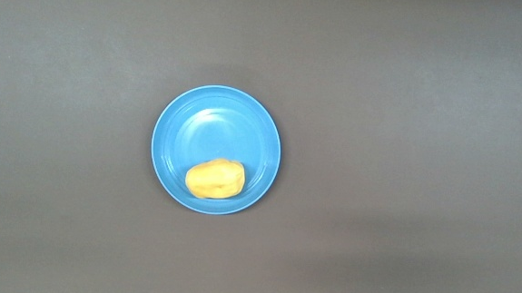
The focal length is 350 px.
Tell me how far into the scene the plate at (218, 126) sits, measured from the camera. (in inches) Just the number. 21.7
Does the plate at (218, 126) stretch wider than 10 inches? no
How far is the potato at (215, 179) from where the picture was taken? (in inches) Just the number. 20.5
